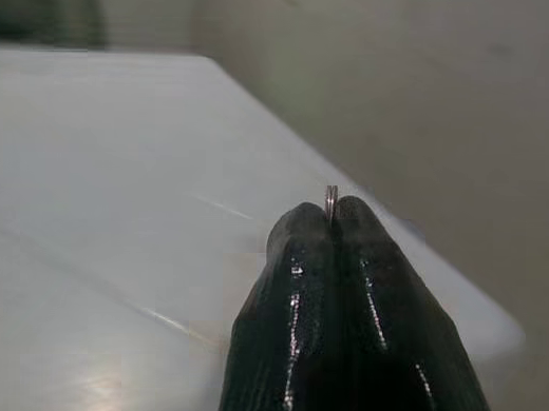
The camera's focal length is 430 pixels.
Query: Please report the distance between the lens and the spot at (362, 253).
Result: 0.072 meters
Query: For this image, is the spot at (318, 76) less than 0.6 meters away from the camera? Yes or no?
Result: no
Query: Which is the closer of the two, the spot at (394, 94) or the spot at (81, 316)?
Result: the spot at (81, 316)
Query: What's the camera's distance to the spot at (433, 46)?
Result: 0.764 meters
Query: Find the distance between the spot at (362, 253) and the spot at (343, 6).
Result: 0.892 meters
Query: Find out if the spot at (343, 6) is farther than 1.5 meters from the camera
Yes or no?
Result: no
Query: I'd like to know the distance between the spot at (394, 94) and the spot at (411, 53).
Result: 0.079 meters
